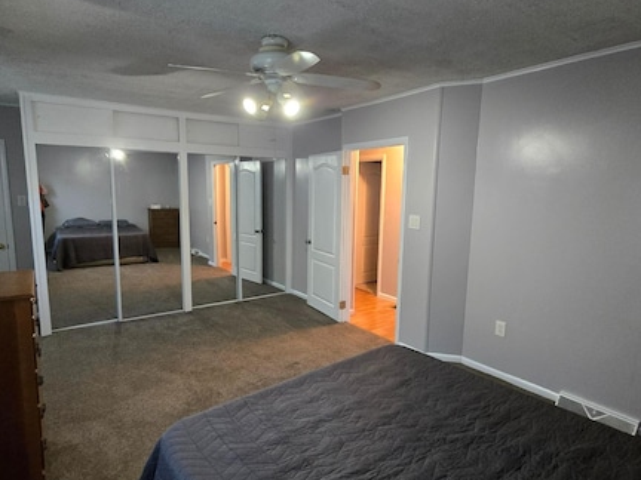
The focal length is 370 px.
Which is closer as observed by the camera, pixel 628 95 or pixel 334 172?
pixel 628 95

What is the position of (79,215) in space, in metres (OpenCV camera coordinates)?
(-2.67, -0.27, 3.99)

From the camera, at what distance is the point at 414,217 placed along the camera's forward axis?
345cm

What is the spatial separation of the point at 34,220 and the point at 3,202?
2.53 ft

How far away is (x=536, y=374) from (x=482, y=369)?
0.43 metres

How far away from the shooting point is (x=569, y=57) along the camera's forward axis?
2500 mm

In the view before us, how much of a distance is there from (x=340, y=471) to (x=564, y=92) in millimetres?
2751

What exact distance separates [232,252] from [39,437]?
12.4 feet

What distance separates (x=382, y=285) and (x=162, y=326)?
9.61ft

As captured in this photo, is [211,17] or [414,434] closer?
[414,434]

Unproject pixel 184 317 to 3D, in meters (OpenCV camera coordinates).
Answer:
(-1.60, 0.91, 4.30)

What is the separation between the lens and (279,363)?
326cm

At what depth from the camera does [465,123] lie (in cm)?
312

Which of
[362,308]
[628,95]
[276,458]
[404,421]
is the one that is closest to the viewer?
[276,458]

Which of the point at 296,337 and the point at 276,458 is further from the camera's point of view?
the point at 296,337

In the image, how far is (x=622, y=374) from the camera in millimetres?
2468

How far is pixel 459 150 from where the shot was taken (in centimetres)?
316

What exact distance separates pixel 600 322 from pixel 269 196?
403 centimetres

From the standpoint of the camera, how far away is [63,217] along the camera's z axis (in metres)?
3.89

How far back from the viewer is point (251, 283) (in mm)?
5437

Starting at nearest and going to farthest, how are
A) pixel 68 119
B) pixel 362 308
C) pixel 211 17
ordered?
pixel 211 17 → pixel 68 119 → pixel 362 308

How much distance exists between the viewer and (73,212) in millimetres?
3933

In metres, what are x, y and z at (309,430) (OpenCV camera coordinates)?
(-0.05, 0.78, 1.52)
